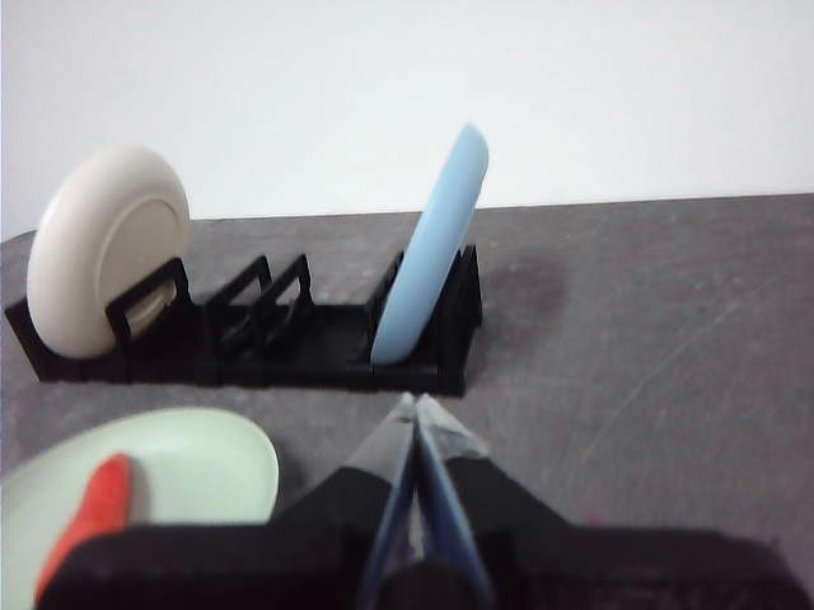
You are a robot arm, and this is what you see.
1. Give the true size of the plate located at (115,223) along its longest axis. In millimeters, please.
174
